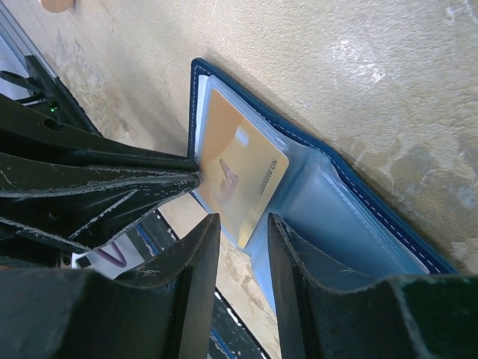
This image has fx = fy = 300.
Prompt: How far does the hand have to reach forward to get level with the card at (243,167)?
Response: about 19 mm

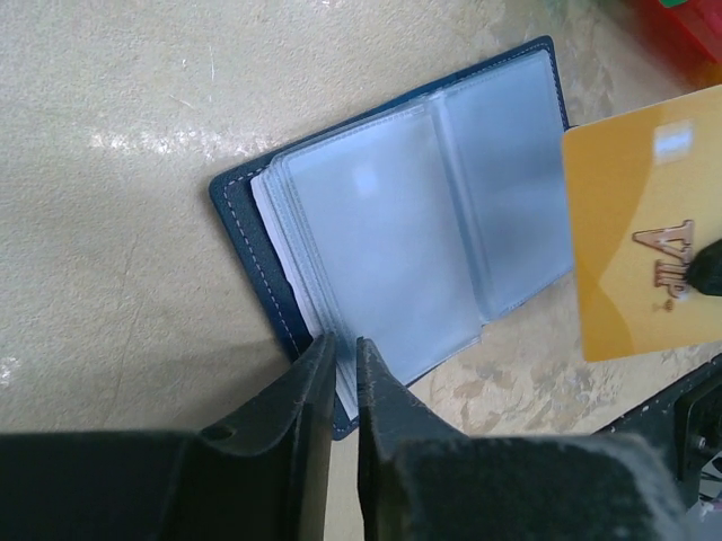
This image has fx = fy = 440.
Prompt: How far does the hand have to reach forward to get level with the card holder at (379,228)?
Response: about 32 mm

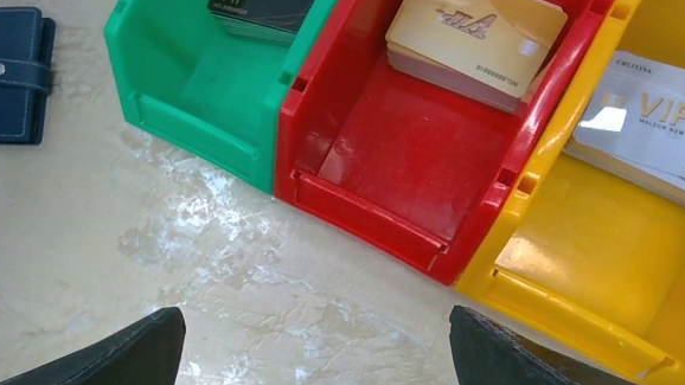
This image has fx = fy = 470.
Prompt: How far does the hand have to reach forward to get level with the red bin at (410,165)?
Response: about 158 mm

